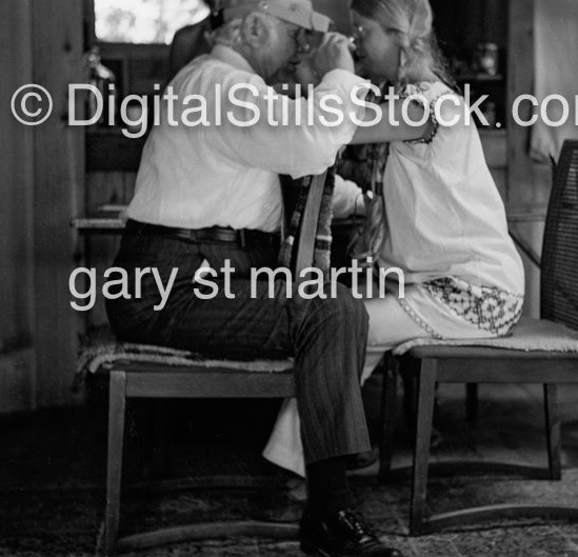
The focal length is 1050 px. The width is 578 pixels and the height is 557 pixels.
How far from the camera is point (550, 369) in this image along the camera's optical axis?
2513 mm

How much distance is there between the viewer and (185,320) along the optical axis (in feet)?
7.69

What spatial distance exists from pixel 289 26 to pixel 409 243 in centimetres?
60

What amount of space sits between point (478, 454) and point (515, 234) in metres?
0.74

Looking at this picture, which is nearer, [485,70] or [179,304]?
[179,304]

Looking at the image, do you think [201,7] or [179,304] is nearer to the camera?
[179,304]

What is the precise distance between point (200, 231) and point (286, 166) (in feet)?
0.87

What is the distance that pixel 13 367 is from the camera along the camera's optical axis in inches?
155

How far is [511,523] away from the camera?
256 centimetres

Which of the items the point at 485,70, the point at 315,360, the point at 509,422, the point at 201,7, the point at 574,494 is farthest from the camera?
the point at 201,7

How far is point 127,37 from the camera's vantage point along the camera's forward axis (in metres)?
5.67

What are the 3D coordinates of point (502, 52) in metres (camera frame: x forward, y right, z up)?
(4.64, 0.96, 1.01)

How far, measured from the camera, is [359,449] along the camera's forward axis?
7.59 ft

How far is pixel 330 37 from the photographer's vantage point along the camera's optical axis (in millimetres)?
2480

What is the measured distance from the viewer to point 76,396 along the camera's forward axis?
405 centimetres

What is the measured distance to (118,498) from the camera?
7.73 ft

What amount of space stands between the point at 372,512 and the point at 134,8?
3811 mm

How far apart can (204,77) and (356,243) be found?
2.26ft

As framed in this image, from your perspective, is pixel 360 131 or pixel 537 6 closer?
pixel 360 131

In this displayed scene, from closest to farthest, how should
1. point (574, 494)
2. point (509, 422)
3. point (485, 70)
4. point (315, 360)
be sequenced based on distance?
1. point (315, 360)
2. point (574, 494)
3. point (509, 422)
4. point (485, 70)

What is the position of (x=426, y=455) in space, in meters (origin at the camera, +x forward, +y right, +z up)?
(2.50, 0.33, -0.42)

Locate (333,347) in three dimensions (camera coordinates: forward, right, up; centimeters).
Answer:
(231, 10, -15)

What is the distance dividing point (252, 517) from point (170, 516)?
0.20 meters
